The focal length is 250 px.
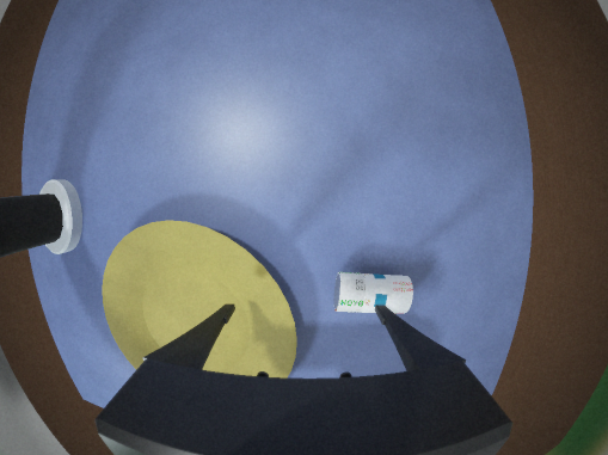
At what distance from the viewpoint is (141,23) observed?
0.594 ft

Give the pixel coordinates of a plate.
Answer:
(188, 288)

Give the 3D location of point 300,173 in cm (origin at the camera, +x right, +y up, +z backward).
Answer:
(-0.3, 4.4, -20.6)

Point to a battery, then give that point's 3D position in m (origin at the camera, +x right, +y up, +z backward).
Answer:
[372,293], at (0.053, -0.051, -0.187)

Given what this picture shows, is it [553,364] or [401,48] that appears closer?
[401,48]

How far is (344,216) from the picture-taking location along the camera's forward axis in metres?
0.210

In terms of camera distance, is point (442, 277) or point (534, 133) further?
point (534, 133)

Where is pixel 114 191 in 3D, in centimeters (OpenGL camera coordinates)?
(-19.6, 3.7, -20.9)

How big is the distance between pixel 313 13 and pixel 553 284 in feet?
6.856

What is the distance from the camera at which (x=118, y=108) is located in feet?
0.644

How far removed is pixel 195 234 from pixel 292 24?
21.3 cm

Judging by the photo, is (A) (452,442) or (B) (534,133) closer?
(A) (452,442)

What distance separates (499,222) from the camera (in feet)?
0.688

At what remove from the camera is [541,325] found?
1.179 metres

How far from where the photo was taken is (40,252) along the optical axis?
220 millimetres

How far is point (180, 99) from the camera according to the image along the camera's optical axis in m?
0.196

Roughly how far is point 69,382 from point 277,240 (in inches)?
111.79

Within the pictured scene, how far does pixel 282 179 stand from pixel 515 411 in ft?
9.468

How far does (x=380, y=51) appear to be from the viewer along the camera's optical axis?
0.189 meters
